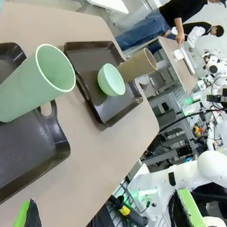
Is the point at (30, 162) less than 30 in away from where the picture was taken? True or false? true
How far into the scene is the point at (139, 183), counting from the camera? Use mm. ~1108 mm
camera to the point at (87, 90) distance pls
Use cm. ~84.3 cm
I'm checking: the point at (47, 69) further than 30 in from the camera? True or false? false
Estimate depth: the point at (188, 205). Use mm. ~117 mm
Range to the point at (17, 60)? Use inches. ~23.7 in
